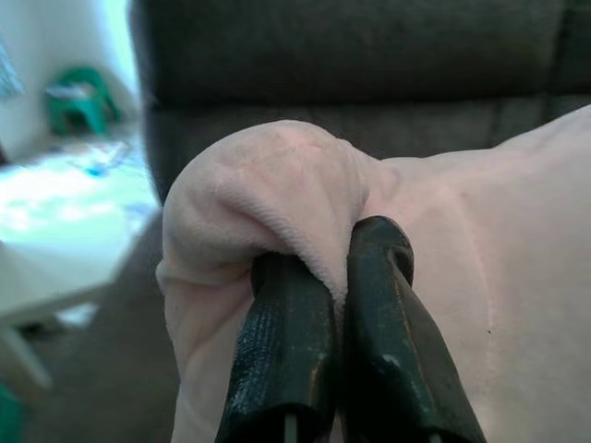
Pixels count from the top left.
- Could you check if the spot at pixel <322, 189> is closer to the camera than 2 inches? Format: JSON
- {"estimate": false}
- Give the 3D distance separating the spot at pixel <322, 189> and the spot at pixel <520, 348>. Answer in inches. Round it. Format: JSON
- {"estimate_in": 3}
- dist the spot at pixel <529, 281> to the spot at pixel <95, 272> (inches)? Round it. Format: JSON
- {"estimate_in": 37}
- What distance separates the spot at pixel <300, 170> from the camera (inches)? Round it. Format: JSON
- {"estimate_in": 3}
- Out of the spot at pixel <310, 294> and the spot at pixel <79, 297>, which is closer in? Format: JSON
- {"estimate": "spot at pixel <310, 294>"}
